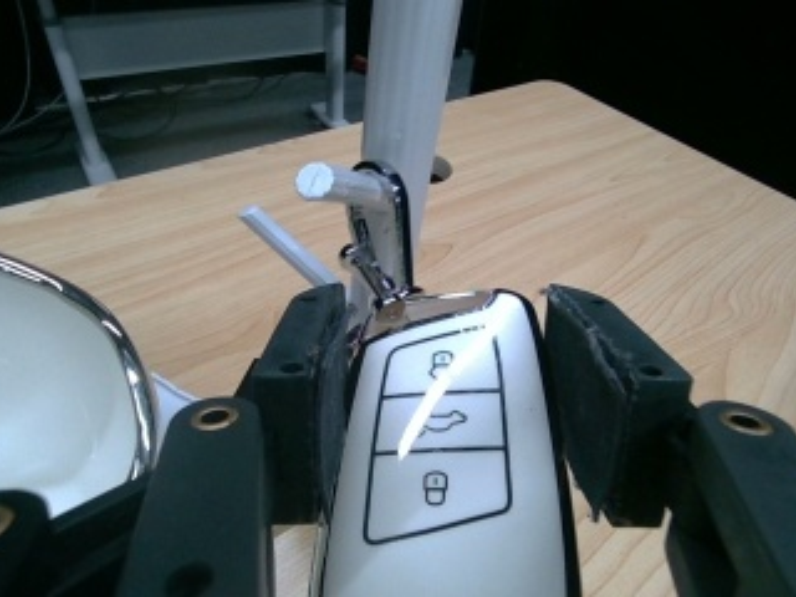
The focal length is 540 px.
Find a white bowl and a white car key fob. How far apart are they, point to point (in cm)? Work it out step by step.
White bowl: pixel (11, 399), depth ≈ 19.0 cm
White car key fob: pixel (448, 516), depth ≈ 8.0 cm
Offset across the image ≈ 14.4 cm
Depth offset = 19.0 - 8.0 = 11.0 cm
Distance = √(offset across the image² + depth offset²) = √(14.4² + 11.0²) = 18.1 cm
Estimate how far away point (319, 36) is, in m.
1.60
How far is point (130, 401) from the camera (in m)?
0.16
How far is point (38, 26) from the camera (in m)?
1.49
